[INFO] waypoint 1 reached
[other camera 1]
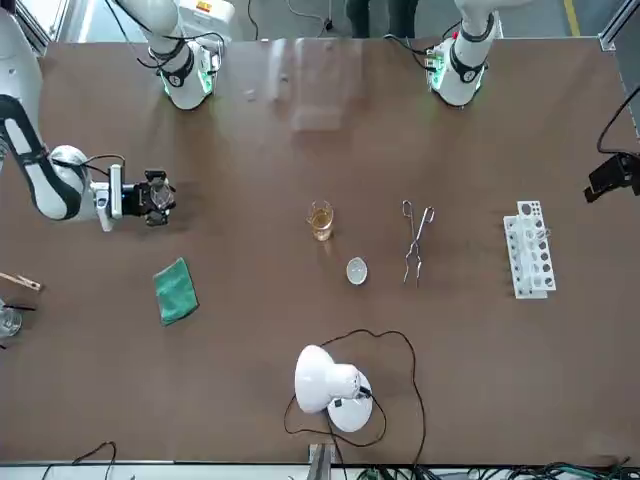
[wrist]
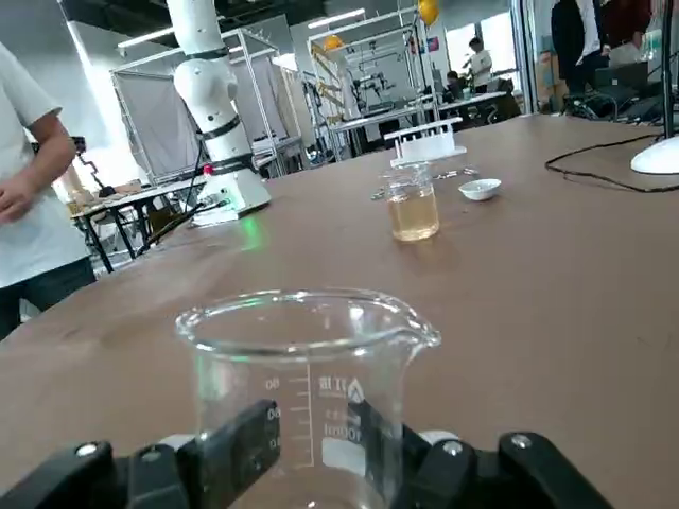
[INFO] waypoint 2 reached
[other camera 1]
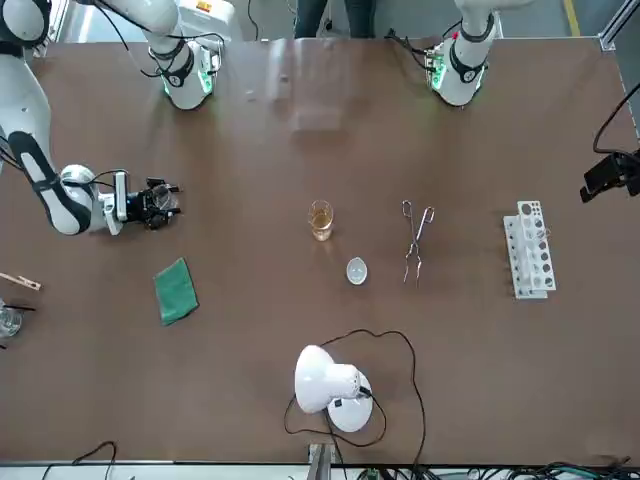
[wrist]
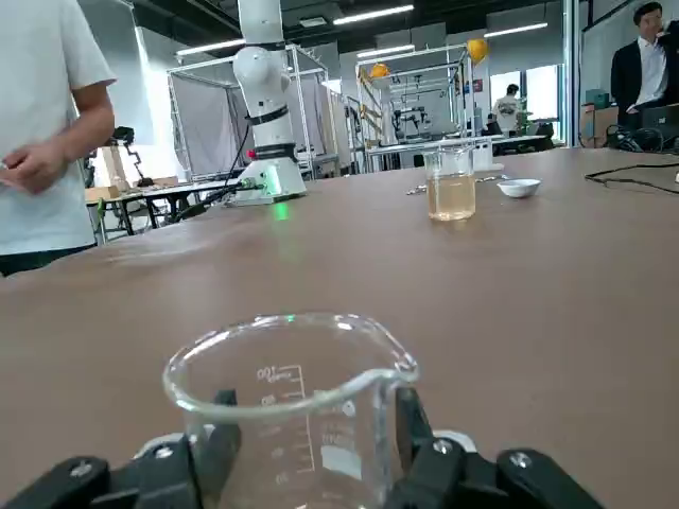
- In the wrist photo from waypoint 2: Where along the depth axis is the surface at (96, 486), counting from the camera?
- 109 millimeters
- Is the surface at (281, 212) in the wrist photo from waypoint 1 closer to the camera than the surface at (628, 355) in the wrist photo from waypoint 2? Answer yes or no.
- no
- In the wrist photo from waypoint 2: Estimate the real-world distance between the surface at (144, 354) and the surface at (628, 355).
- 301 millimeters
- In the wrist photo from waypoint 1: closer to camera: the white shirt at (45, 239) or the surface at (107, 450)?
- the surface at (107, 450)
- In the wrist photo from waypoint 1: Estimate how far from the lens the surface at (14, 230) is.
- 996 millimeters
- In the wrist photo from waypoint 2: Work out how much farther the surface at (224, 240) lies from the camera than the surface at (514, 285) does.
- 363 millimeters
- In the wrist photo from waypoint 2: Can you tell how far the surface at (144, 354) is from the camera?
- 292 millimeters
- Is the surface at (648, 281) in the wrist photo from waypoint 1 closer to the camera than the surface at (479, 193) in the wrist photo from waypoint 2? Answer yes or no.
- yes
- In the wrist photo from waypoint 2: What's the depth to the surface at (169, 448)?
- 122 millimeters
